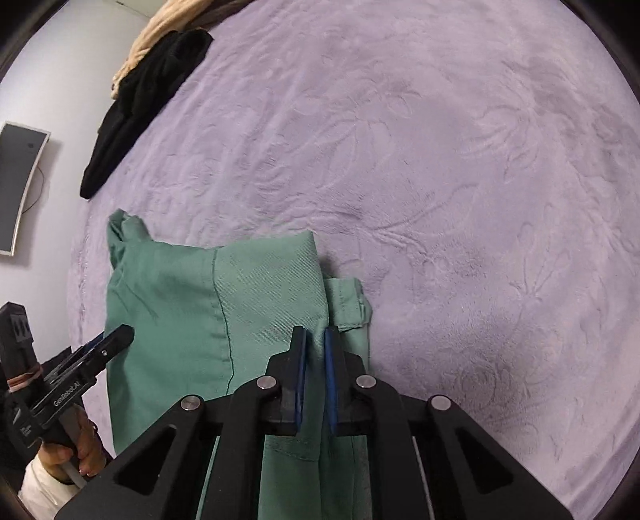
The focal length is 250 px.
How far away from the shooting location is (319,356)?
0.363 feet

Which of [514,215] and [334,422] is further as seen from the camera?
[514,215]

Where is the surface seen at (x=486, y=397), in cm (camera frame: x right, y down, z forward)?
(8.4, 6.1, 8.6)

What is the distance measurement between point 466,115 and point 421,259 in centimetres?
9.0

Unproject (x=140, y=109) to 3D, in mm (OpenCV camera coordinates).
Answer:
(-279, -259, 253)

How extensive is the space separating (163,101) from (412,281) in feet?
1.430

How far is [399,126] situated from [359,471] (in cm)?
19.7

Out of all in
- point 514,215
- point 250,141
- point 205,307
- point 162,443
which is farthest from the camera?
point 250,141

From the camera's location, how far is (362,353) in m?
0.117

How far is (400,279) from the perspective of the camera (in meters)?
0.119

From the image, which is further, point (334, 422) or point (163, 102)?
point (163, 102)

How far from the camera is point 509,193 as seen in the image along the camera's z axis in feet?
0.303

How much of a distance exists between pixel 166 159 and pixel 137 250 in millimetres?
115

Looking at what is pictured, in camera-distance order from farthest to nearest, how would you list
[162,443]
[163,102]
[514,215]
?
[163,102] → [514,215] → [162,443]

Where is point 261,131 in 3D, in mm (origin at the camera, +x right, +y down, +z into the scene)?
(-39, -104, 159)

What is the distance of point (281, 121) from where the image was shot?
5.98 inches

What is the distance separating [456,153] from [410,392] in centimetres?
12.7

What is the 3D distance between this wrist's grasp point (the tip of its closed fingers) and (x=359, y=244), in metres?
0.056

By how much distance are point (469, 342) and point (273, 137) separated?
17.3cm

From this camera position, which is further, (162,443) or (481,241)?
(481,241)

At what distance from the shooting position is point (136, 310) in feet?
0.522

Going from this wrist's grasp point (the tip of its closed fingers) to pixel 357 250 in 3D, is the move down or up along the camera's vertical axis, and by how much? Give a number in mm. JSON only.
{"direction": "up", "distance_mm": 48}

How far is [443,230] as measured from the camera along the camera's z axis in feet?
0.366

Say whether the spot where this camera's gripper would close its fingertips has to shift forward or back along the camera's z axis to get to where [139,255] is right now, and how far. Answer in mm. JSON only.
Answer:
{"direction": "forward", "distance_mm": 31}

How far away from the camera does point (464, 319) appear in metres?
0.101

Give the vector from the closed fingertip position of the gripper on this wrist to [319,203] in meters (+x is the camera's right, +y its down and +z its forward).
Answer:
(0.001, -0.076, 0.009)

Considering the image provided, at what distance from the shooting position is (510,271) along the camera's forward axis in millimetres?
93
